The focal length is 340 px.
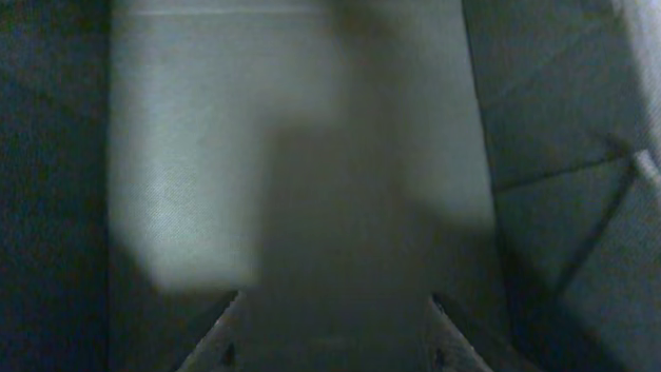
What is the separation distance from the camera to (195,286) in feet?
0.49

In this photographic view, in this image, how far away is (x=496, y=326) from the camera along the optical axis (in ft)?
0.50

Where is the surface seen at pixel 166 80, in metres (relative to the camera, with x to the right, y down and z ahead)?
(-0.078, -0.050, 0.162)

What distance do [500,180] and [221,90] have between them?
136 mm

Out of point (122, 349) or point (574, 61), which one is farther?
point (122, 349)

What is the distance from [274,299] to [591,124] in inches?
5.28

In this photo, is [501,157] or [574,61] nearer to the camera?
[574,61]

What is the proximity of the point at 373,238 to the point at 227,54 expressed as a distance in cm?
11.2

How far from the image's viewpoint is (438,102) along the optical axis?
0.17 metres

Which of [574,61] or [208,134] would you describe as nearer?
[574,61]

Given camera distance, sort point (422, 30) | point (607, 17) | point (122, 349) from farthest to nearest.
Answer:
point (422, 30) > point (122, 349) > point (607, 17)

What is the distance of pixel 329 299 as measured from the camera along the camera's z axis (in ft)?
0.49

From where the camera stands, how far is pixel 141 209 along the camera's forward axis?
15.2cm

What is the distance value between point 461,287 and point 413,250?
2.7 cm

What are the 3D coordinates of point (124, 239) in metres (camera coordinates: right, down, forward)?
(-0.090, 0.024, 0.149)

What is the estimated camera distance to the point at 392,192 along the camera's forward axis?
0.524 feet

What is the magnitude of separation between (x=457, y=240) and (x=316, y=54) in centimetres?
11.2

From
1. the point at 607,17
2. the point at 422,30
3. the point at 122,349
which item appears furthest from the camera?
the point at 422,30

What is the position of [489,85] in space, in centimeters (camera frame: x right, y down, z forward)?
(7.4, -4.7, 15.9)

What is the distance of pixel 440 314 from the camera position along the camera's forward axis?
0.266 ft

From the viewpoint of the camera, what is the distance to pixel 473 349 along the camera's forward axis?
63 mm

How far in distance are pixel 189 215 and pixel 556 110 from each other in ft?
0.50

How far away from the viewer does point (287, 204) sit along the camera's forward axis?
156 mm
